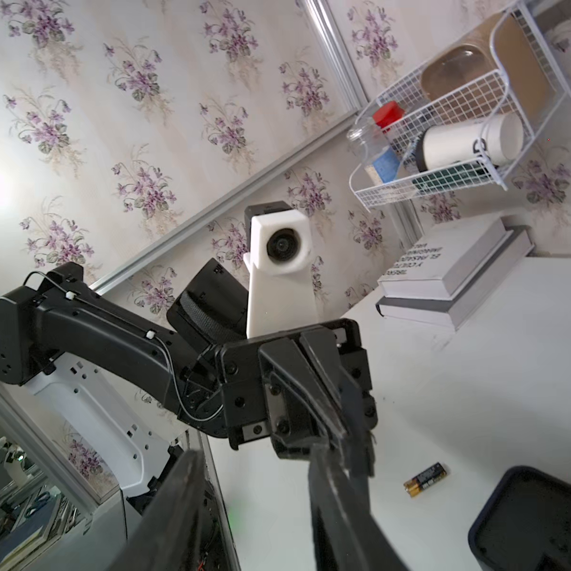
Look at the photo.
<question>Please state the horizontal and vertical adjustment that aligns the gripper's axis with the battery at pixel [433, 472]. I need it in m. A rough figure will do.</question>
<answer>The gripper should go 0.21 meters to the right and 0.27 meters down.</answer>
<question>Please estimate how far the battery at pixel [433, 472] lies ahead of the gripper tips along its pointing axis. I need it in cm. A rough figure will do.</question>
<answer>I'd say 18 centimeters.</answer>
